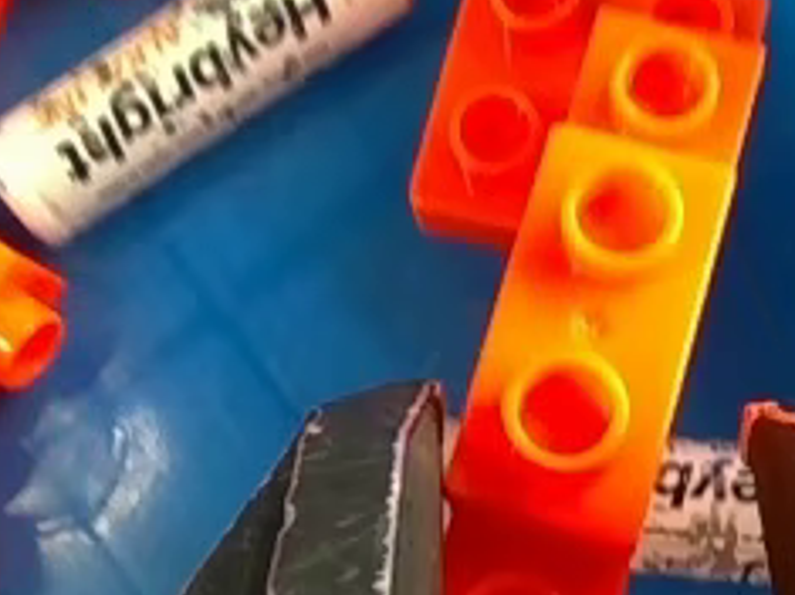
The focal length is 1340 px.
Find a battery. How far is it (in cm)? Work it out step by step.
Position in the image: (698, 512)
Endpoints: (699, 581), (712, 439)
Size in the image = sqrt((712 - 699)**2 + (581 - 439)**2) = 143 px
Real size ~ 1.4 cm
Depth = focal length * real size / size in the image = 1340 * 1.4 / 143 = 13.1 cm
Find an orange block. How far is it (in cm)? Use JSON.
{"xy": [573, 356], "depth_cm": 10.0}
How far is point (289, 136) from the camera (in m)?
0.15
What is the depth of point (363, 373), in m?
0.14
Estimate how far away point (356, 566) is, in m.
0.07
